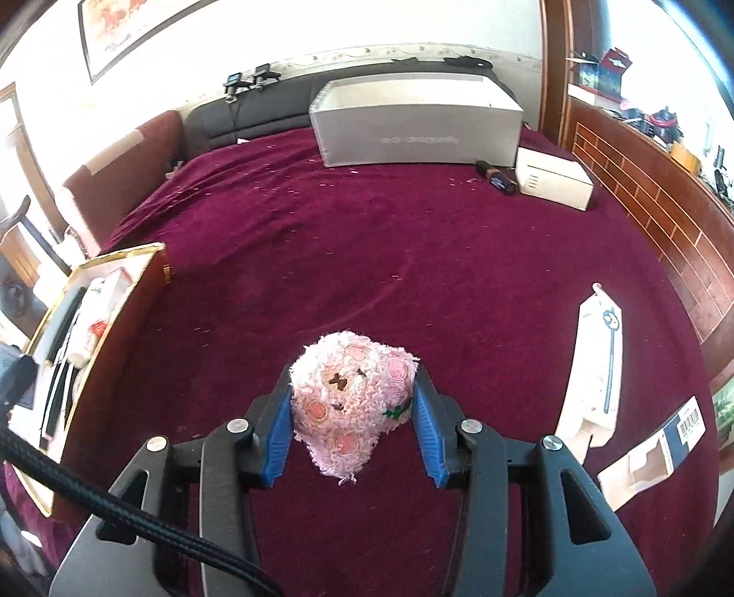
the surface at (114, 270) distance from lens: 0.29 m
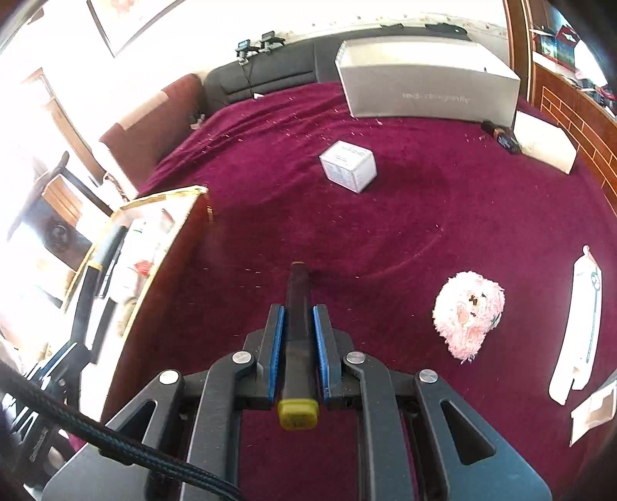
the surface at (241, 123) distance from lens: 0.46 m
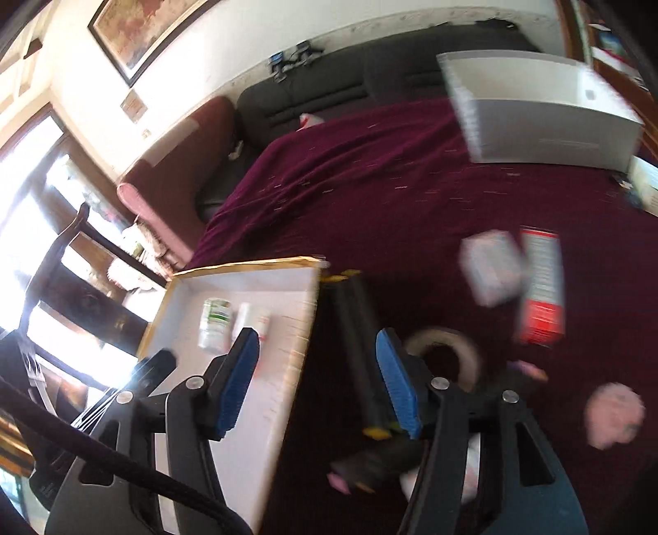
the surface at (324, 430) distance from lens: 0.17 m
